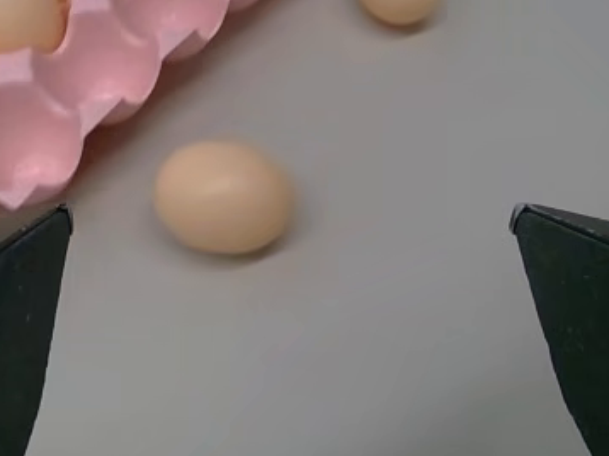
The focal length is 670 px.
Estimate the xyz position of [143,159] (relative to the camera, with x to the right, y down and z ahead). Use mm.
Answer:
(-64, -27, 260)

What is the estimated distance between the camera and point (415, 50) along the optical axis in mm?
303

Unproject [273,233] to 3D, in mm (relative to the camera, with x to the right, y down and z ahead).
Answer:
(-11, 2, 224)

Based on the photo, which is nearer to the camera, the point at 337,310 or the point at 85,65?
the point at 337,310

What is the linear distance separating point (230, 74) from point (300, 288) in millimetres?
112

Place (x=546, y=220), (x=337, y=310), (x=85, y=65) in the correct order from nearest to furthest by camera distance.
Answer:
(x=546, y=220) < (x=337, y=310) < (x=85, y=65)

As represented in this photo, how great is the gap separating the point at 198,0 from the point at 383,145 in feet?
0.34

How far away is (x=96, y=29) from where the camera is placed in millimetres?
258

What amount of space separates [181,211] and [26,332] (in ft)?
0.45

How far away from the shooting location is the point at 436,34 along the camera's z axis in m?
0.31

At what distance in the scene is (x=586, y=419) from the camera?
3.59 inches

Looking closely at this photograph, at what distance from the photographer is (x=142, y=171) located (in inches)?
10.05

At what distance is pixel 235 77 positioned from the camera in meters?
0.29

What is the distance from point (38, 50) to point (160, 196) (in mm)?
84

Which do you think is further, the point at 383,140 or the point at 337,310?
the point at 383,140

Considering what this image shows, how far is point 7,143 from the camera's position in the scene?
23.8 centimetres

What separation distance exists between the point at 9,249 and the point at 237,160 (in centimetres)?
14.5

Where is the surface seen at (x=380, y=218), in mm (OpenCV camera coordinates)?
(27, -4, 247)

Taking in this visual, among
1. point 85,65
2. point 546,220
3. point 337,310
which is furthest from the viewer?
point 85,65

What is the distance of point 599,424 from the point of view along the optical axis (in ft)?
0.29

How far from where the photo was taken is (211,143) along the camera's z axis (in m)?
0.22
